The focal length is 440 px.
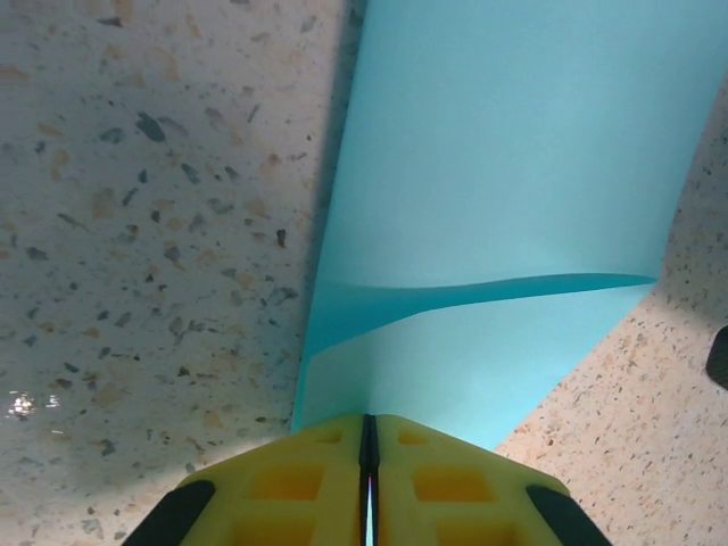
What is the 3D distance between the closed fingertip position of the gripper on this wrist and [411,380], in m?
0.02

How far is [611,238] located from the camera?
0.12 m

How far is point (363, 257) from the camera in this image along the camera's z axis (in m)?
0.10

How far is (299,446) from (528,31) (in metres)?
0.10

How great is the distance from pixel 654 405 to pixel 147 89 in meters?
0.18

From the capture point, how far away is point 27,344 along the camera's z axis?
0.07 metres

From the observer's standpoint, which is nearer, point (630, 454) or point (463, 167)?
point (463, 167)

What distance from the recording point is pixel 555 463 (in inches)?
5.63

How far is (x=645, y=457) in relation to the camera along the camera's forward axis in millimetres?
164

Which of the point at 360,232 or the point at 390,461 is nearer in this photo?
the point at 390,461

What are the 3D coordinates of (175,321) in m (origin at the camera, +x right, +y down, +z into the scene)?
(-0.036, 0.009, 0.084)

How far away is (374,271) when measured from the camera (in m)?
0.10

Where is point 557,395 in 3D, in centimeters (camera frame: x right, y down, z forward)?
(5.9, 3.7, 13.4)

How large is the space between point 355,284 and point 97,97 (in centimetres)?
5.7

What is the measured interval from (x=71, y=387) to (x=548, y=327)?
4.47 inches

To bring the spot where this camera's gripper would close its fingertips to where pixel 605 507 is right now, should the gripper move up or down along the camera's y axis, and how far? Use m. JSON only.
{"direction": "down", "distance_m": 0.053}

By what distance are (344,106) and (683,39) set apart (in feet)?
0.32

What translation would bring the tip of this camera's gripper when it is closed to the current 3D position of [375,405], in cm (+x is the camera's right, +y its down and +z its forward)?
(0.2, -0.3, 1.2)

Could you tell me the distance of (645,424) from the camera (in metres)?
0.16

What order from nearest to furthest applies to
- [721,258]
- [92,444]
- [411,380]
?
[92,444] < [411,380] < [721,258]

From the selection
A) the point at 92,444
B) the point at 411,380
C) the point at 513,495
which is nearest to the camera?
the point at 513,495

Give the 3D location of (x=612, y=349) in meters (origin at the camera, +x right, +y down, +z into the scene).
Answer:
(0.078, 0.024, 0.138)

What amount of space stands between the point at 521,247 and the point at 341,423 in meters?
0.06

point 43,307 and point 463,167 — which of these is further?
point 463,167

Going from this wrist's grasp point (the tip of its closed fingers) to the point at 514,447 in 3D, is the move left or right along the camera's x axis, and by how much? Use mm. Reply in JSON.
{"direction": "right", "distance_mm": 44}

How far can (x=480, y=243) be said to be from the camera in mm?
107

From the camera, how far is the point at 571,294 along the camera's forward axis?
0.12 m
